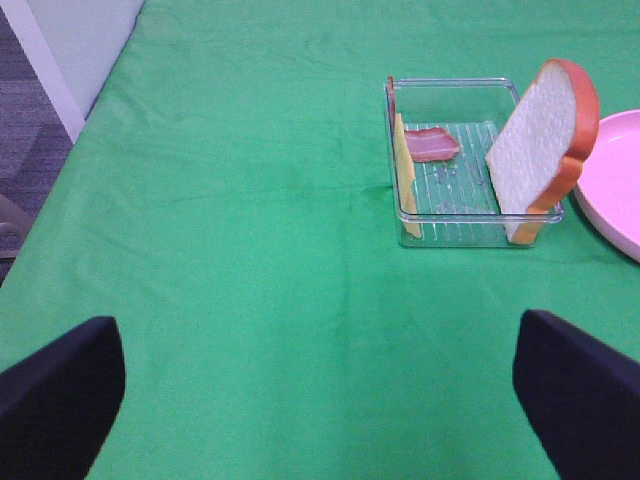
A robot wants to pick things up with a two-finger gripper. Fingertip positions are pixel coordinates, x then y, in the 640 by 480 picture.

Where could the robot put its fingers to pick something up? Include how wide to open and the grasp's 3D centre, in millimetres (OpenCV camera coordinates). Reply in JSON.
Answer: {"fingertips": [[511, 94], [609, 115]], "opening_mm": 74, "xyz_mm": [192, -90, 397]}

